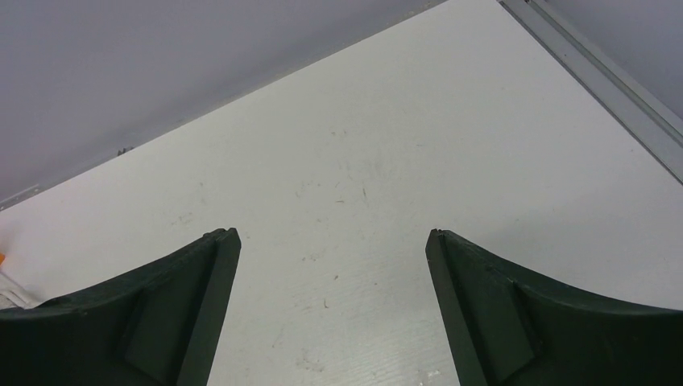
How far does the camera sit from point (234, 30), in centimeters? 54.8 centimeters
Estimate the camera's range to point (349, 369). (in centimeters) 30.8 centimeters
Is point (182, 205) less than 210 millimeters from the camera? no
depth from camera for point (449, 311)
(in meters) 0.125 meters
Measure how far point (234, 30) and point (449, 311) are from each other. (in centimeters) 55.5 centimeters
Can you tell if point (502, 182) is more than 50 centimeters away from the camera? no
